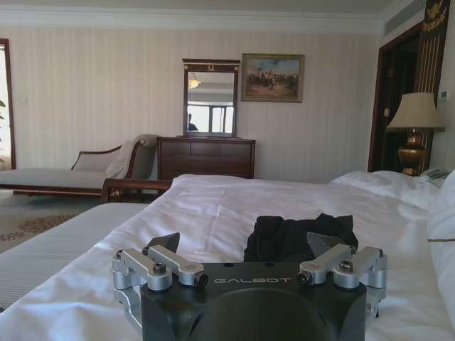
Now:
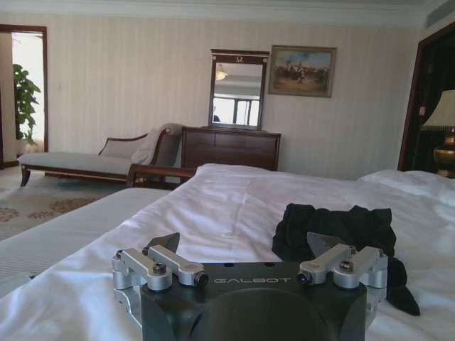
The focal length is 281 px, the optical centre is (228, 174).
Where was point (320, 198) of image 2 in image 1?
[292, 205]
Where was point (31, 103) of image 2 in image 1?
out of view
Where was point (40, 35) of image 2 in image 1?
[3, 47]
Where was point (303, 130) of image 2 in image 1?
[277, 135]
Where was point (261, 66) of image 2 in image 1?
[232, 74]
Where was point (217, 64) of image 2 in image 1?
[190, 73]
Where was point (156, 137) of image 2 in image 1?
[130, 149]
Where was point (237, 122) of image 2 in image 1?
[213, 129]
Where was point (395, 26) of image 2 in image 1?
[357, 34]
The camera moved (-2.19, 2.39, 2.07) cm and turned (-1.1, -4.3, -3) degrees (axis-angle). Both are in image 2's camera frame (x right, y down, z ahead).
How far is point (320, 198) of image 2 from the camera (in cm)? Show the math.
Same point in image 1: (292, 205)
Lens distortion: small
With the camera's turn undone = (292, 205) rotated by (1.1, 4.3, 3) degrees = (313, 204)
Shift in x = 313 - 320 = -7 px, too small to triangulate
Estimated depth: about 105.6 cm
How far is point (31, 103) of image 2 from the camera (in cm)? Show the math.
Same point in image 1: out of view, so can't triangulate
Estimated depth: about 433.0 cm
